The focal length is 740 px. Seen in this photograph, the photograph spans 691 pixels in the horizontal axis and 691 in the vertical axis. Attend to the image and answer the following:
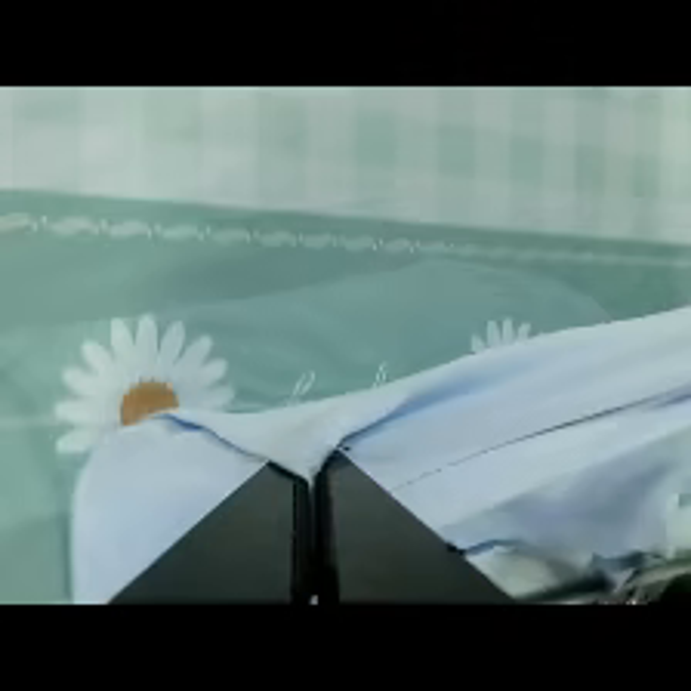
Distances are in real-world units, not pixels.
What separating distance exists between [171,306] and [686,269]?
1.737 ft

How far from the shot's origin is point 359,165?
0.54m

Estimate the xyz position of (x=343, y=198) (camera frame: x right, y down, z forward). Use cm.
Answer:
(1.6, -11.5, 53.8)

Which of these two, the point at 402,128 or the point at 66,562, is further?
the point at 402,128

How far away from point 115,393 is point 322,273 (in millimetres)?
169

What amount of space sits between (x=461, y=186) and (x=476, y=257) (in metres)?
0.06

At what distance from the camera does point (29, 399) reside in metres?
0.43

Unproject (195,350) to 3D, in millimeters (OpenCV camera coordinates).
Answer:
(-82, -5, 485)

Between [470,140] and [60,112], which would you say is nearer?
[60,112]

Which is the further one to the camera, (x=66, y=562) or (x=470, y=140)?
(x=470, y=140)

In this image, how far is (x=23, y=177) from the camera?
0.43m

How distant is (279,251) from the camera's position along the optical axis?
514 mm

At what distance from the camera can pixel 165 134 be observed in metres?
0.47

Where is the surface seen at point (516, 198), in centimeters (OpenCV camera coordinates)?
(16.3, -13.3, 62.2)

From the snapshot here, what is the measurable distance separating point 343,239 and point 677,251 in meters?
0.38

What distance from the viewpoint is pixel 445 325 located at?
0.59m

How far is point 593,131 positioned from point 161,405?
45.9 cm

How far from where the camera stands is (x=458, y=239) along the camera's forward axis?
592 millimetres

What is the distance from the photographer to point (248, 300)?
50.3cm

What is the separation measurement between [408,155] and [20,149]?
0.915 feet

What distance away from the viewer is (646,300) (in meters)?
0.71
